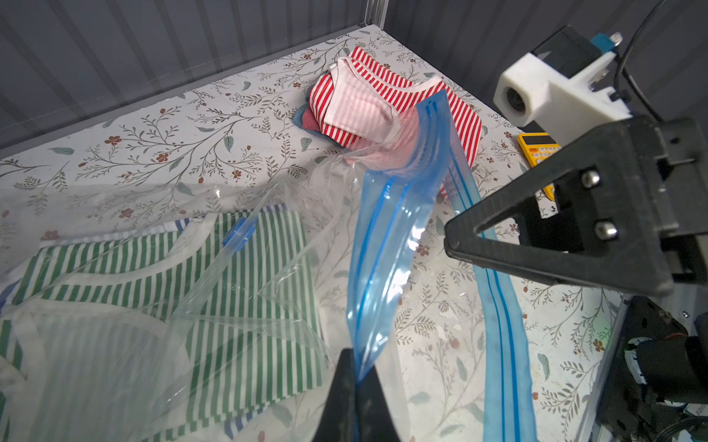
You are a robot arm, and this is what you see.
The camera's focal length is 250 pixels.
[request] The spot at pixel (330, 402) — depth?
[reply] That's 2.7 in.
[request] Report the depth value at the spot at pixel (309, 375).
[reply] It's about 9.8 in away.
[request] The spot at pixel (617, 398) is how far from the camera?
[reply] 11.5 in from the camera.
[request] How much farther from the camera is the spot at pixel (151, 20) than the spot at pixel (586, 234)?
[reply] About 10.5 in further away.
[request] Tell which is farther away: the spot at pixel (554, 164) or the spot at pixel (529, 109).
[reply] My answer is the spot at pixel (529, 109).
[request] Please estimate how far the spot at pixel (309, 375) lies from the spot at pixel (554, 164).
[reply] The distance is about 10.2 in.
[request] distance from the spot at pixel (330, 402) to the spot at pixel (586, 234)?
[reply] Estimated: 4.8 in.
